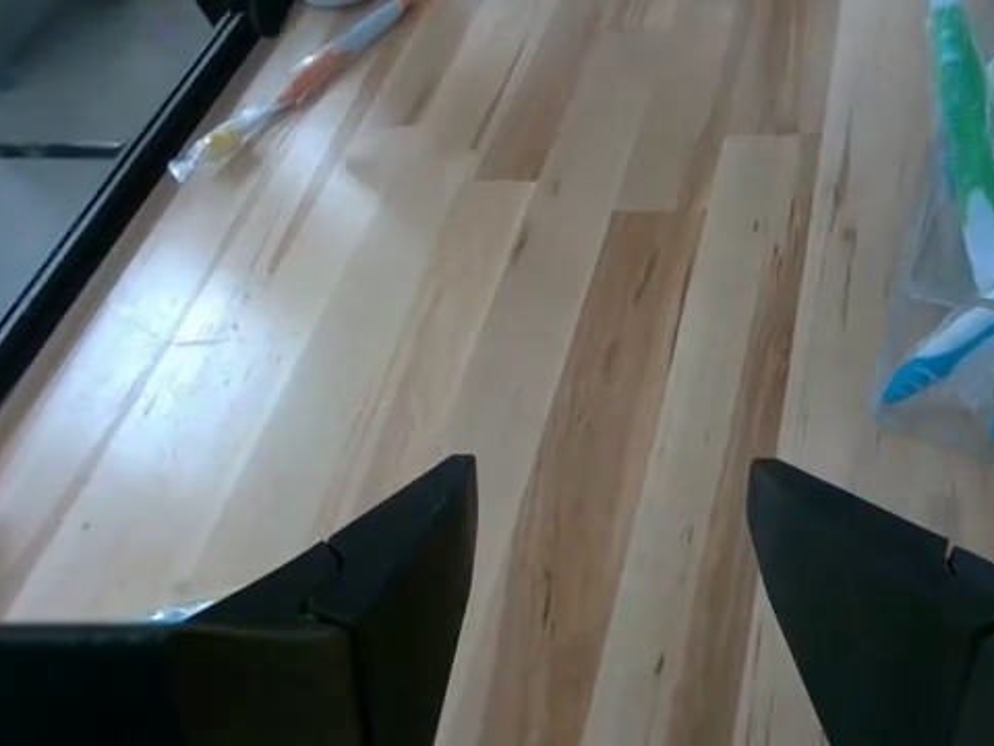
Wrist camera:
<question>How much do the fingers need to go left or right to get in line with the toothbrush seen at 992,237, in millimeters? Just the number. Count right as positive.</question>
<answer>111</answer>
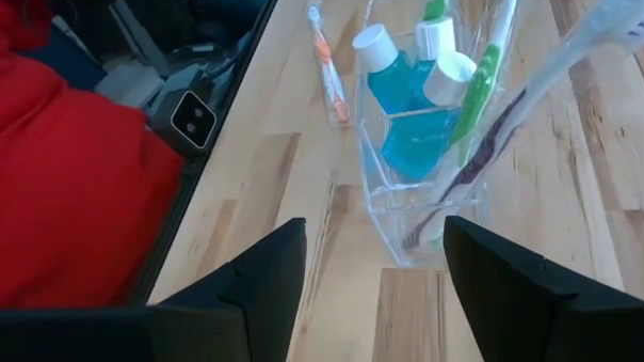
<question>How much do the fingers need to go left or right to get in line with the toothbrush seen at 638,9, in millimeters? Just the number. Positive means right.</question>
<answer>62</answer>
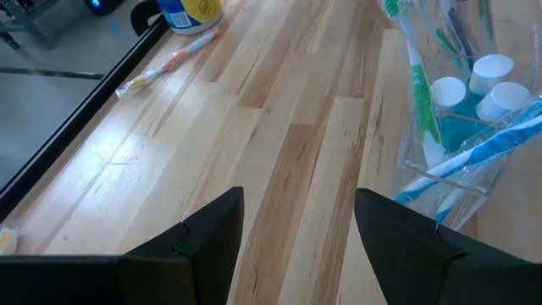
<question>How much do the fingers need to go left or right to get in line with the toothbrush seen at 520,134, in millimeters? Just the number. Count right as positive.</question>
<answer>133</answer>
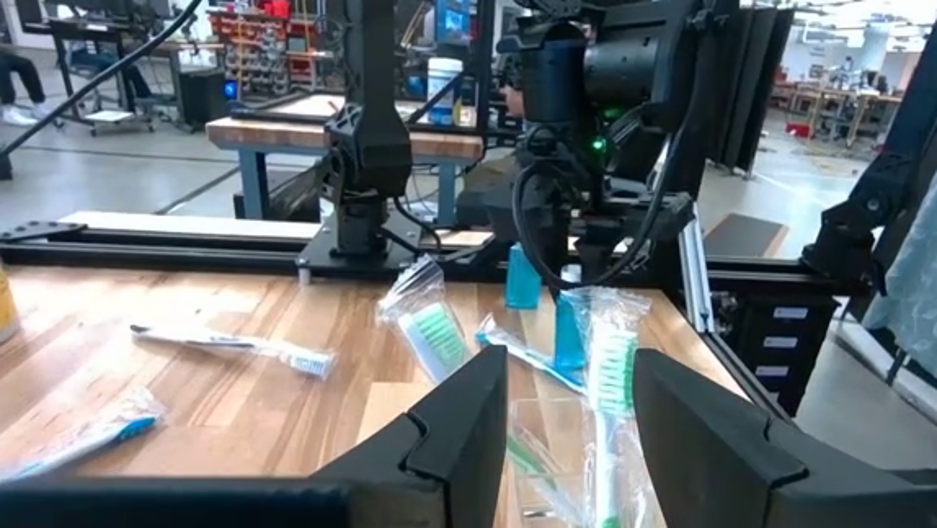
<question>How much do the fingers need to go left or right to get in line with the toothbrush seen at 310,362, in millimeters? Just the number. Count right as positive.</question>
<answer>-182</answer>
